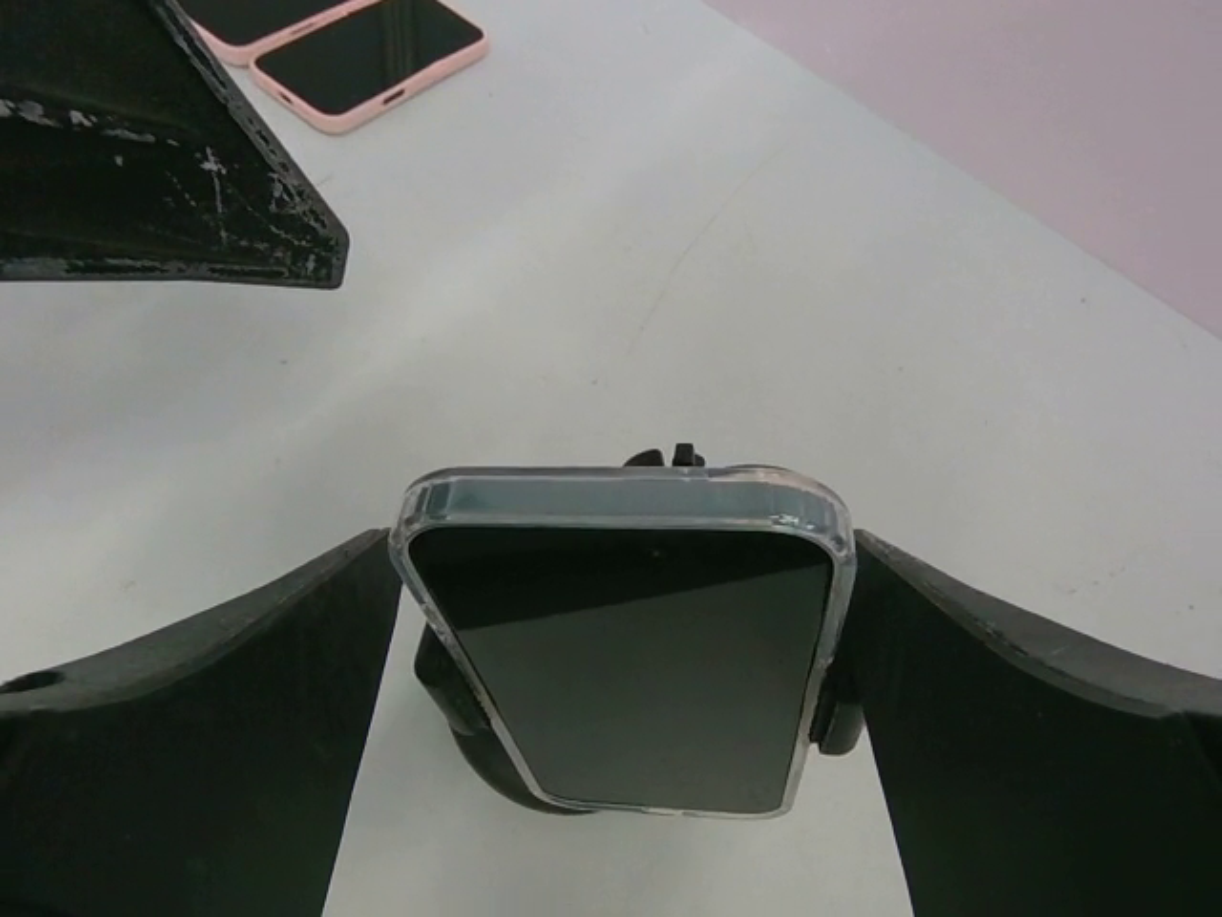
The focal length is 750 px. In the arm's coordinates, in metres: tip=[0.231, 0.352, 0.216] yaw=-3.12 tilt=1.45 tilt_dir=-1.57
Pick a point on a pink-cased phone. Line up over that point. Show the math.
Pink-cased phone: pixel (329, 123)
Spot straight below the gripper: (613, 548)
Error right in the image ≈ -0.145 m
Error up in the image ≈ 0.346 m
Image right, in the arm's axes = (cos(yaw), sin(yaw)) = (cos(-3.12), sin(-3.12)) = (-1.000, -0.022)
Image up, in the arm's axes = (-sin(yaw), cos(yaw)) = (0.022, -1.000)
Move = error right × image right + error up × image up = -0.145 × (-1.000, -0.022) + 0.346 × (0.022, -1.000) = (0.153, -0.343) m
Goal = tip + move = (0.231, 0.352) + (0.153, -0.343) = (0.384, 0.009) m
Length of the move = √(0.153² + (-0.343)²) = 0.376 m
Lined up before moving (within 0.02 m)? 0.376 ≥ 0.02, so no
